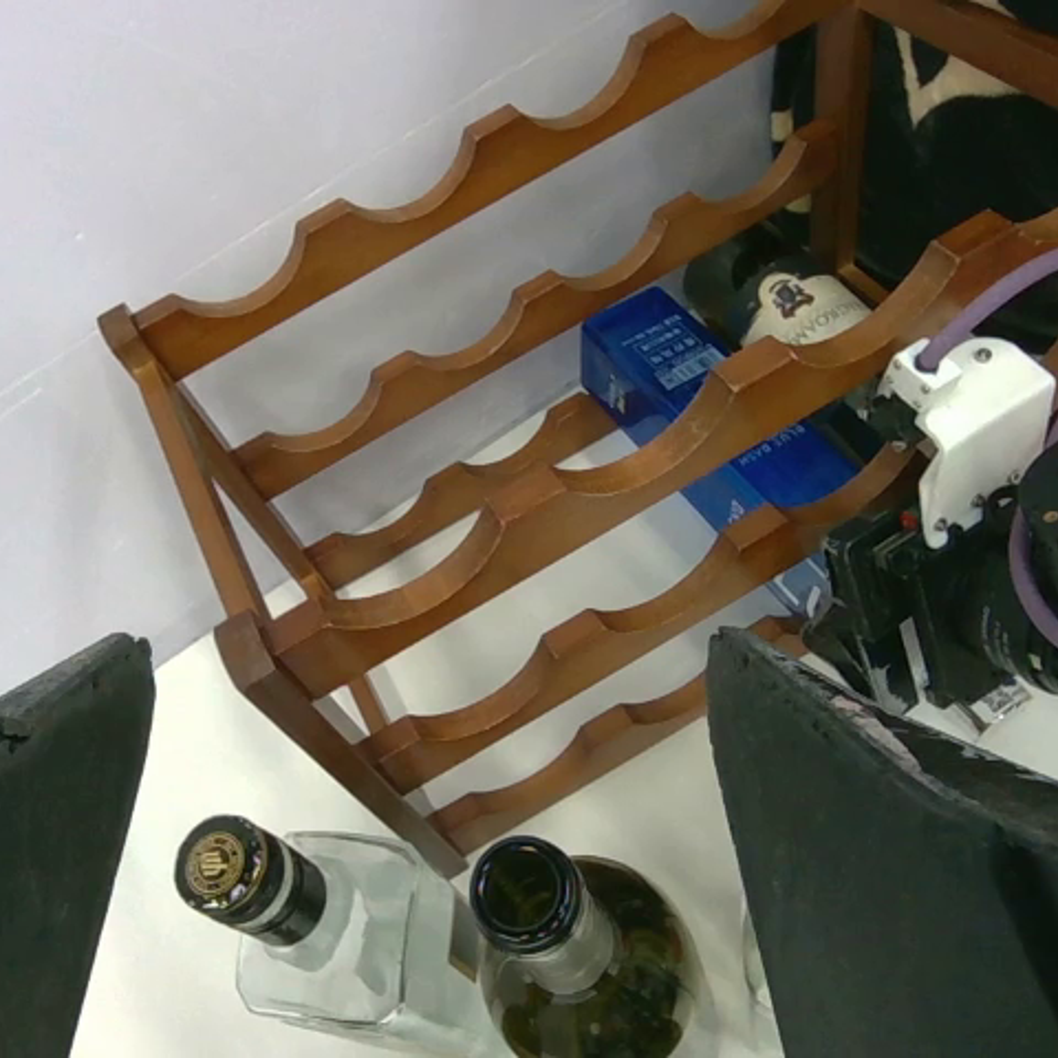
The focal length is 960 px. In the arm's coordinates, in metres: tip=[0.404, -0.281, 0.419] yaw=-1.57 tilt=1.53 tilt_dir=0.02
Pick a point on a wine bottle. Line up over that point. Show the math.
Wine bottle: at (596, 992)
Spot straight below the gripper: (562, 868)
Error right in the picture ≈ -0.006 m (measured in the arm's xy plane; from this camera angle, the point appears right of the landing spot)
Error up in the picture ≈ -0.014 m
Picture right, in the arm's axes = (cos(yaw), sin(yaw)) = (cos(-1.57), sin(-1.57)) = (0.001, -1.000)
Picture up, in the arm's axes = (-sin(yaw), cos(yaw)) = (1.000, 0.001)
Move = error right · picture right + error up · picture up = -0.006 · (0.001, -1.000) + (-0.014) · (1.000, 0.001) = (-0.014, 0.006) m
New position = tip + move = (0.404, -0.281) + (-0.014, 0.006) = (0.390, -0.275) m
Length of the move = √((-0.014)² + 0.006²) = 0.015 m
Already lined up (within 0.02 m)? 0.015 < 0.02, so yes
